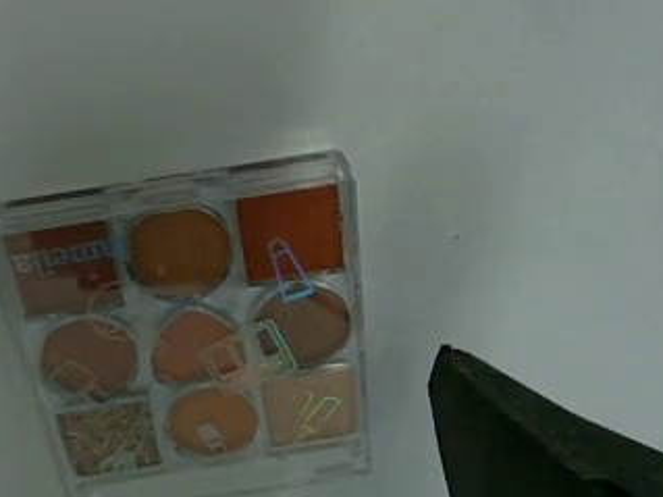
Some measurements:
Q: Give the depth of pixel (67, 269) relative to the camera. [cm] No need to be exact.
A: 15
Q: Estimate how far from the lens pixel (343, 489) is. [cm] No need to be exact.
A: 19
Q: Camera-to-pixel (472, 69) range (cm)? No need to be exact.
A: 15
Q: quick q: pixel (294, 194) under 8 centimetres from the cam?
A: no
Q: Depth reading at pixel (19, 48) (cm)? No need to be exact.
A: 13
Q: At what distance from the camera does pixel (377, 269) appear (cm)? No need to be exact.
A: 16
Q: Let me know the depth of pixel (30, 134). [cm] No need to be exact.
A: 14
